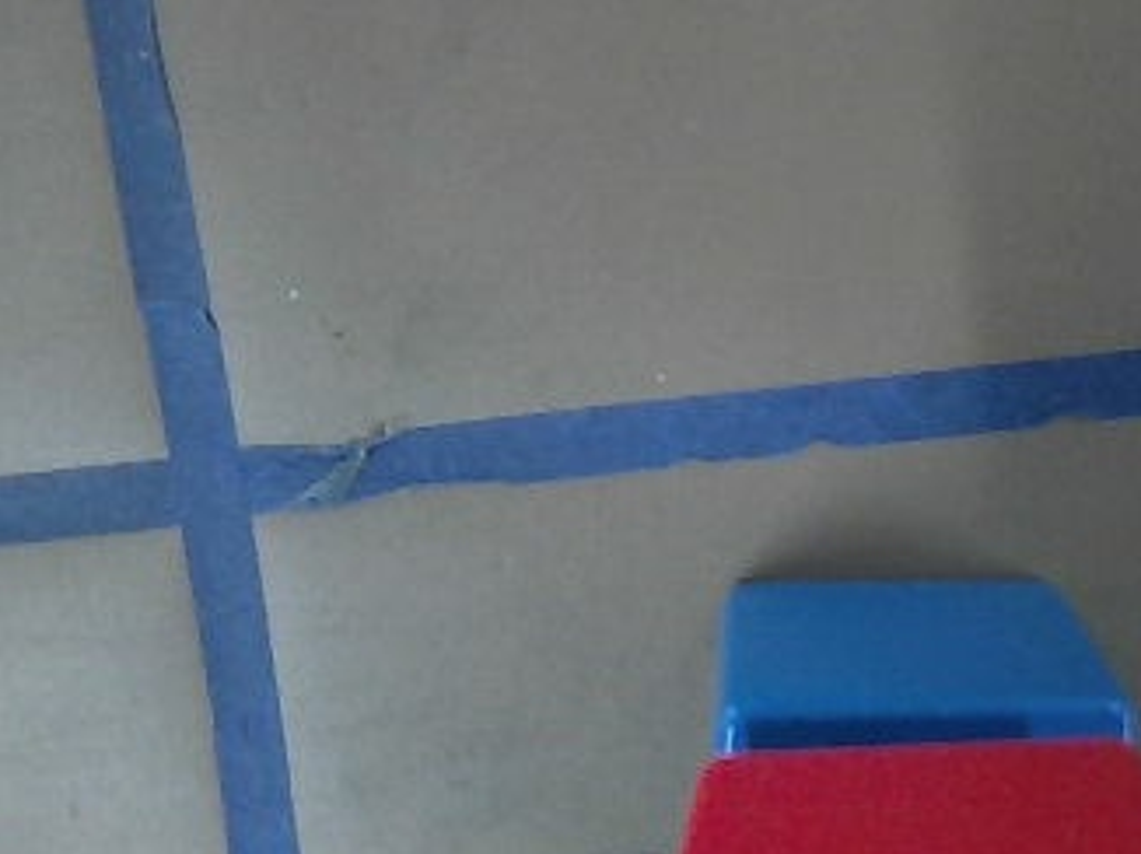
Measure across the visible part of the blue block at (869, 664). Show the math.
True size ≈ 4.8 cm
Opposite edges: (720, 668), (1105, 658)
Size in the image = sqrt((1105 - 720)^2 + (668 - 658)^2) = 385 px
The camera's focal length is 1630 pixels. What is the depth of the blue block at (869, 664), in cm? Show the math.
Distance from the camera = focal length * true size / size in the image = 1630 * 4.8 / 385 = 20.3 cm
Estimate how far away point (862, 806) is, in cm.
16.3
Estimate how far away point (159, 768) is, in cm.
23.8
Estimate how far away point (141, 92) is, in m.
0.223
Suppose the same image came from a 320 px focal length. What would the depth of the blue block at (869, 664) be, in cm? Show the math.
Distance from the camera = focal length * true size / size in the image = 320 * 4.8 / 385 = 4.0 cm
